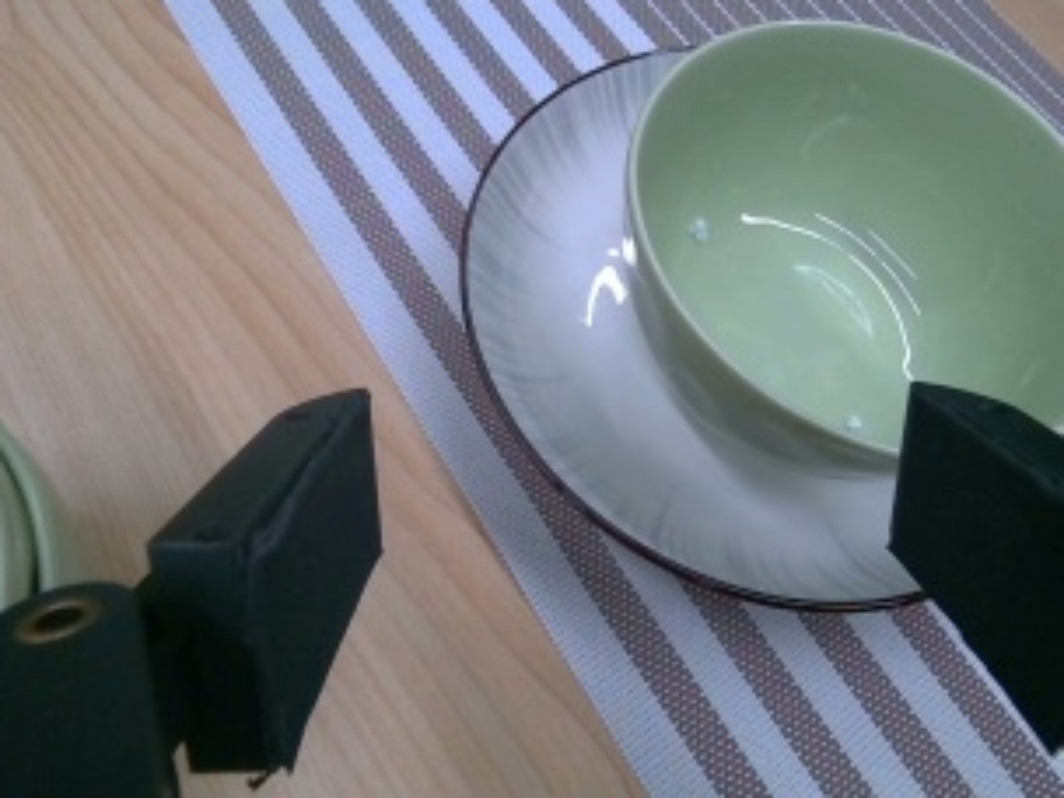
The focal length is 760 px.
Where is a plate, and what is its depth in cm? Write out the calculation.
Pixel: (764, 526)
Edge pixels: (531, 112), (777, 603)
Span in the image = √((777 - 531)² + (603 - 112)²) = 549 px
Actual span ≈ 15.5 cm
Depth = focal length · actual span / span in the image = 760 · 15.5 / 549 = 21.5 cm
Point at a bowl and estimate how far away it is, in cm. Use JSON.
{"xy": [873, 229], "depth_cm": 23.9}
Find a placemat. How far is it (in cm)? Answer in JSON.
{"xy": [383, 57], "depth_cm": 27.2}
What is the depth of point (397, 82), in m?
0.268
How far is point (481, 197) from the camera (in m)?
0.213
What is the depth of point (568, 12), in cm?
29.5
